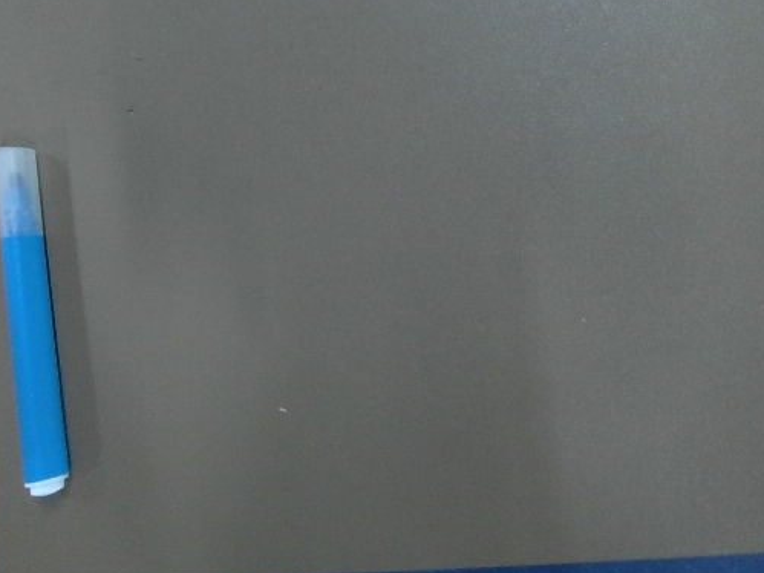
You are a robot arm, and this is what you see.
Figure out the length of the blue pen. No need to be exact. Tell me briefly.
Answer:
Roughly 13 cm.
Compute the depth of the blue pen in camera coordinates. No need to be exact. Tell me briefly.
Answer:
It's roughly 28 cm from the lens.
